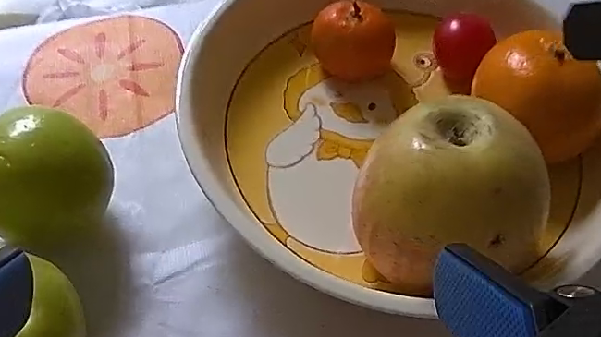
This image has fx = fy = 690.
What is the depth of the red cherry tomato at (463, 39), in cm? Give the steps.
Real size ≈ 3.5 cm
Edges: (442, 78), (477, 14)
Size in the image = √((477 − 442)² + (78 − 14)²) = 73 px
Distance = focal length × real size / size in the image = 690 × 3.5 / 73 = 33.1 cm
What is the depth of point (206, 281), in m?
0.26
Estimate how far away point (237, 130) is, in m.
0.30
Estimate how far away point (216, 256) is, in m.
0.27
